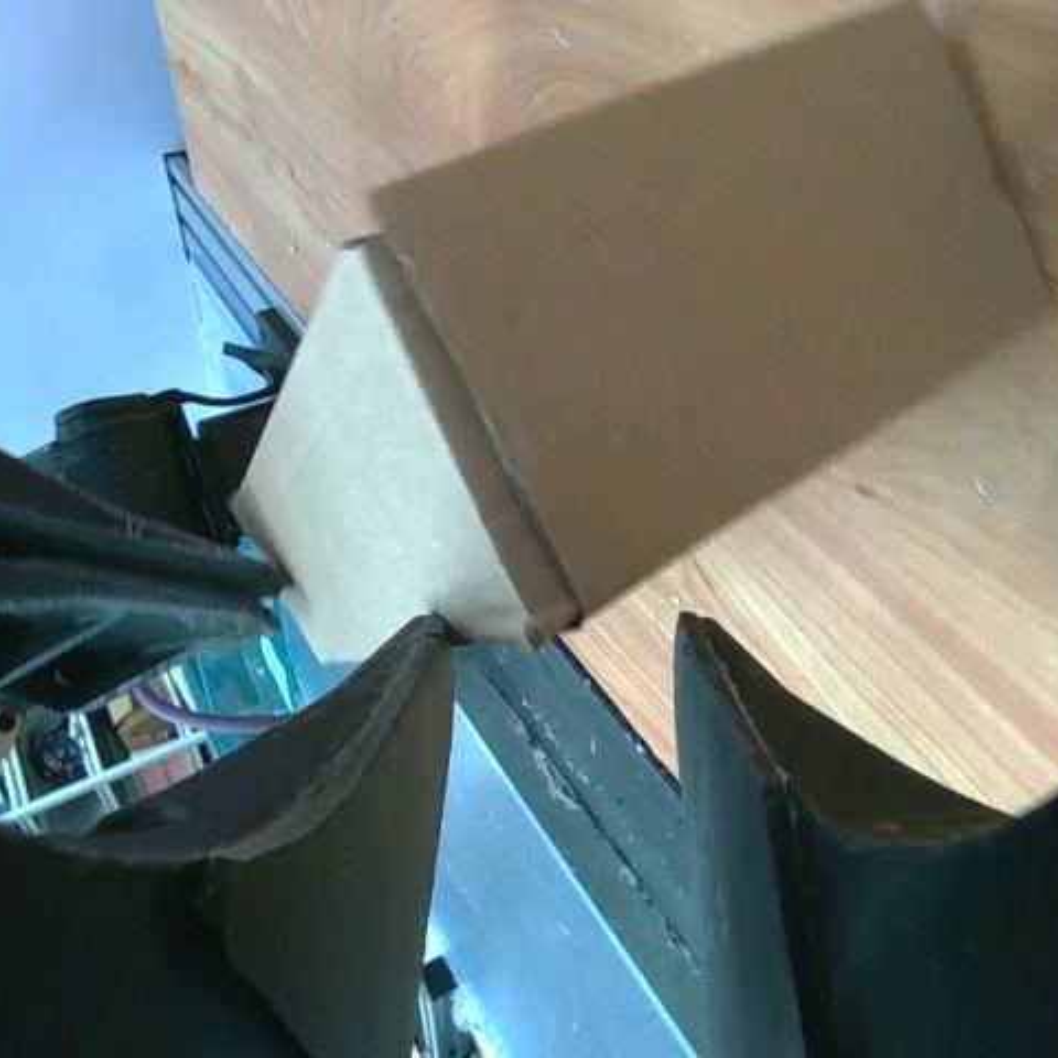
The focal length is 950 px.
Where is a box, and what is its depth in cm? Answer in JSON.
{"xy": [653, 298], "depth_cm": 12.0}
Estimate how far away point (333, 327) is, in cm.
13.1
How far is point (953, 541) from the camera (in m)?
0.17
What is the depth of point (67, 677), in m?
0.26
